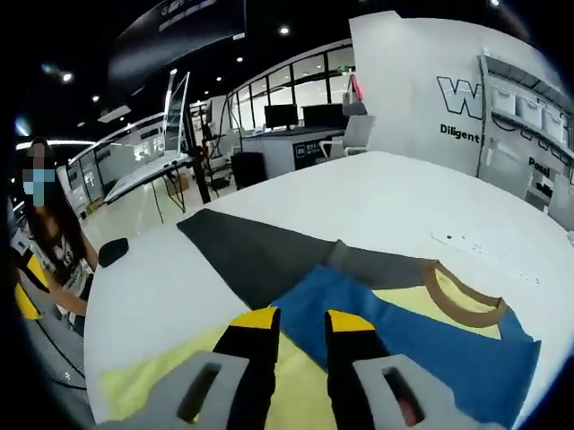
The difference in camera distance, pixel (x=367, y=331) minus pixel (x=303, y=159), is -2.0 m.
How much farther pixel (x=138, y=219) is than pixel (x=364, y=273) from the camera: 2.1 m.
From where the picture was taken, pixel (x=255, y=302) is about 0.2 m away.
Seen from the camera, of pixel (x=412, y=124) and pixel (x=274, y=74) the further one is pixel (x=274, y=74).
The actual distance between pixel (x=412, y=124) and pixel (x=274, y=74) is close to 3.7 m.
